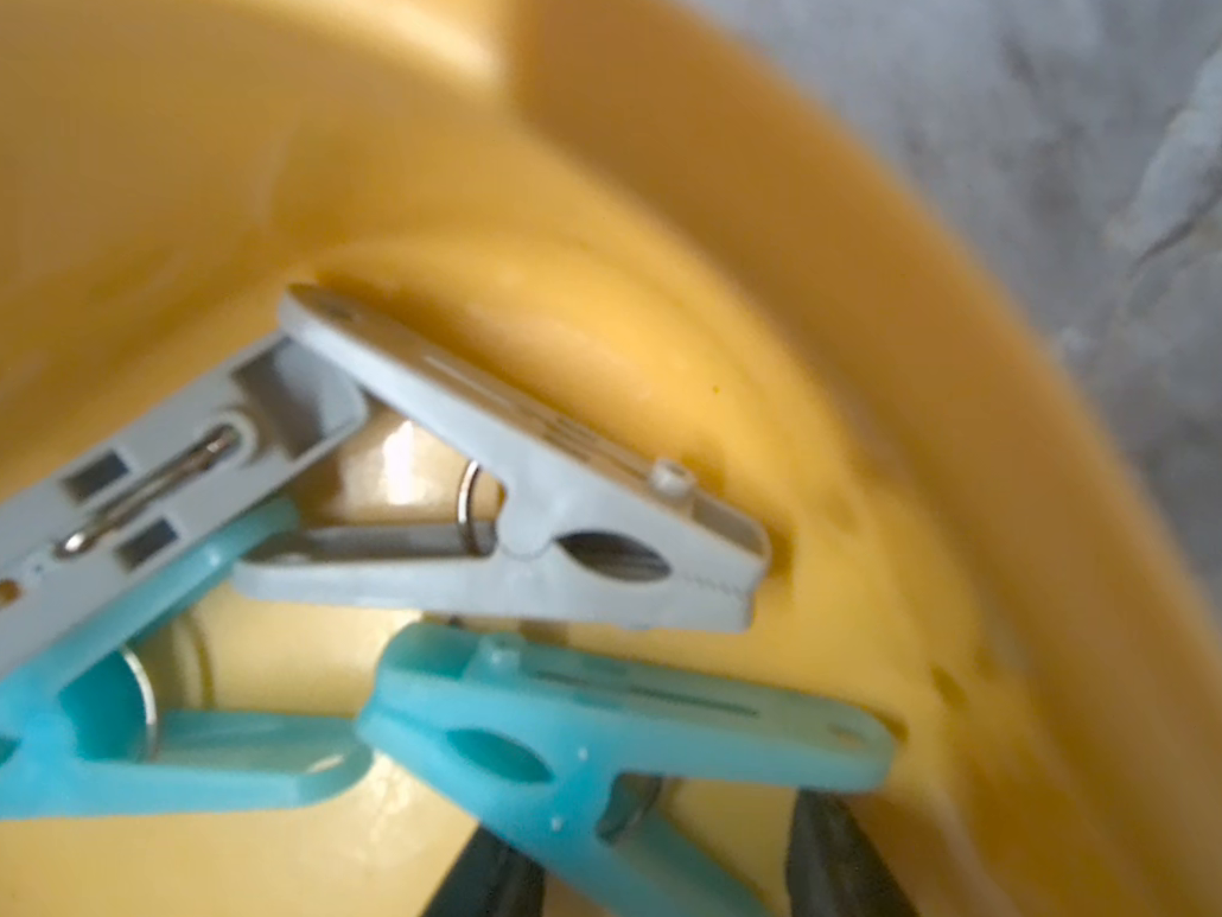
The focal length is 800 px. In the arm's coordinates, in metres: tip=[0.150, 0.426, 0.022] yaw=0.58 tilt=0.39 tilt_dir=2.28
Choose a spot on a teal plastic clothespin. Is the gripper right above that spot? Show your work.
Teal plastic clothespin: at (548, 736)
Spot straight below the gripper: (676, 844)
Gap right in the image ≈ -0.014 m
Gap up in the image ≈ 0.017 m
Image right, in the arm's axes = (cos(yaw), sin(yaw)) = (cos(0.58), sin(0.58)) = (0.836, 0.548)
Image up, in the arm's axes = (-sin(yaw), cos(yaw)) = (-0.548, 0.836)
Move = gap right × image right + gap up × image up = -0.014 × (0.836, 0.548) + 0.017 × (-0.548, 0.836) = (-0.021, 0.007) m
New position = tip + move = (0.150, 0.426) + (-0.021, 0.007) = (0.129, 0.433) m
Distance to move = √((-0.021)² + 0.007²) = 0.022 m
Lined up (within 0.02 m)? 0.022 ≥ 0.02, so no
